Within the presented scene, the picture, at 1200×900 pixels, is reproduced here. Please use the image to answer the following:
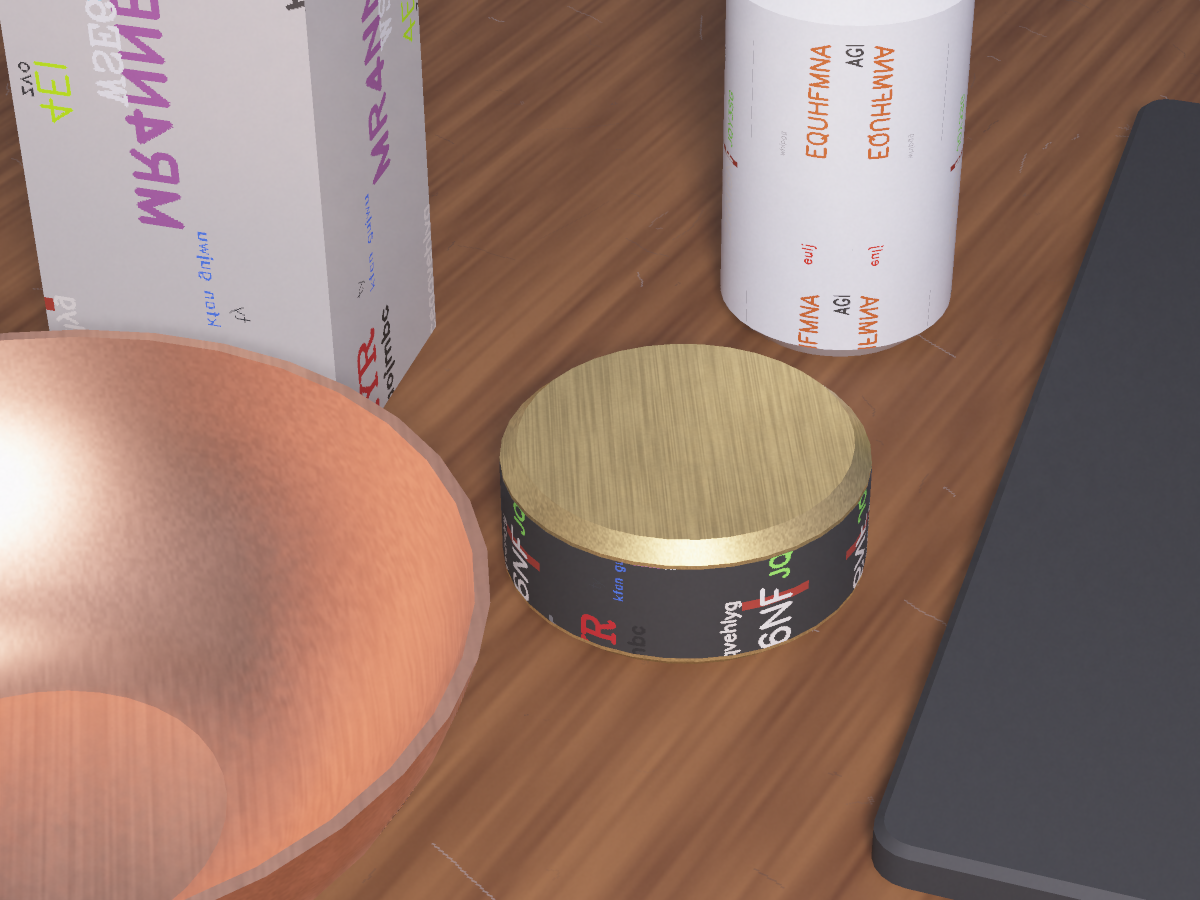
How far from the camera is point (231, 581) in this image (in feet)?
1.893

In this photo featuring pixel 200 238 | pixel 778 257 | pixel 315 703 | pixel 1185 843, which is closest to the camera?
pixel 1185 843

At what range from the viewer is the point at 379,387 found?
65.8cm

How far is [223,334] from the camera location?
2.064 feet

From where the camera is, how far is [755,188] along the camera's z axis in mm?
658

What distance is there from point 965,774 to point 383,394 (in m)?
0.199

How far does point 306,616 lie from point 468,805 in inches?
2.20

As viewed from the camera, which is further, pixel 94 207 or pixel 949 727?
pixel 94 207

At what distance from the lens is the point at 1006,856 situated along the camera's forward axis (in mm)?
515

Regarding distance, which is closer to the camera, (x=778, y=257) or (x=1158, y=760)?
(x=1158, y=760)

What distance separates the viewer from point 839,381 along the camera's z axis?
2.208 ft

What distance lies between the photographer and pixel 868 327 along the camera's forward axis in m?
0.670

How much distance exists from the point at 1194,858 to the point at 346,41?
26.1 cm

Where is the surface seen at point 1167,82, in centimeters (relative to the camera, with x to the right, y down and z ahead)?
(17.5, -11.4, 80.4)

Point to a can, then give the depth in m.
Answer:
(685, 503), 0.573 m

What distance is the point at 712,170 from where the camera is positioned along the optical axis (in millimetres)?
763

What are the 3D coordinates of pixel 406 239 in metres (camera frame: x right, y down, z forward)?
(-0.049, -0.053, 0.660)

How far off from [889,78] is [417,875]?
229mm
